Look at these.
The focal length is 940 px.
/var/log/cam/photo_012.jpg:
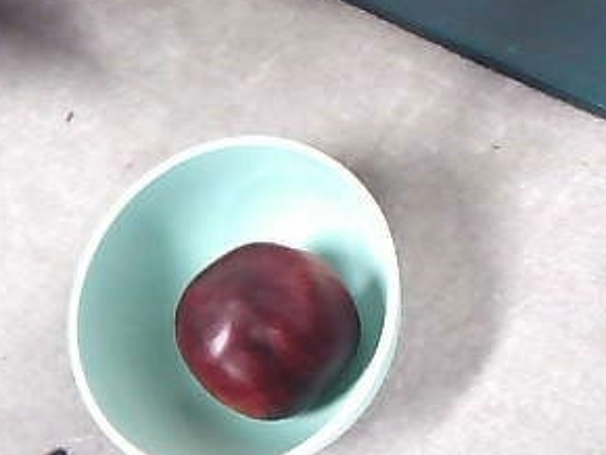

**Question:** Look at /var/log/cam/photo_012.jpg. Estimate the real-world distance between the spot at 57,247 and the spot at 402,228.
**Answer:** 154mm

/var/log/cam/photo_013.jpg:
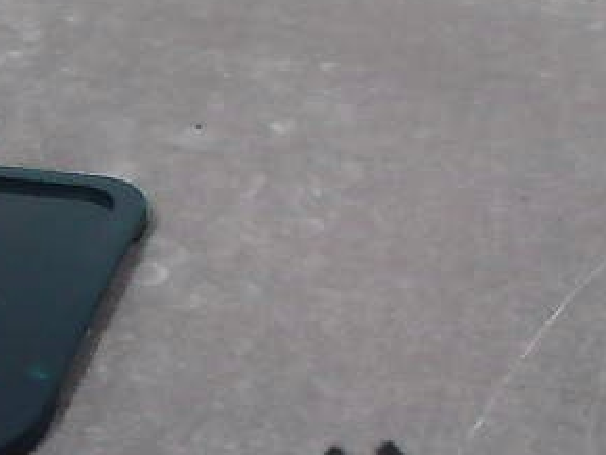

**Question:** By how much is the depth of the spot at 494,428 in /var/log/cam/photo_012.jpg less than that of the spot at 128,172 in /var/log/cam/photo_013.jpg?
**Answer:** 90mm

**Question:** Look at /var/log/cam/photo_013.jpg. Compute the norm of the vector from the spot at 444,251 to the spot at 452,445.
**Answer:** 111mm

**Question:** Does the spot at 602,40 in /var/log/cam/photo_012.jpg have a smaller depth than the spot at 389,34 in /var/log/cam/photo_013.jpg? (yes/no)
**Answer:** yes

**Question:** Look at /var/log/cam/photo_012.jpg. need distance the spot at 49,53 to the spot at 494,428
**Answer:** 274mm

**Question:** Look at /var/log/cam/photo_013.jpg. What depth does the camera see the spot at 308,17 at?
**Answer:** 598mm

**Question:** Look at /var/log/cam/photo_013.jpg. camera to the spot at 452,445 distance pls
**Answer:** 286mm

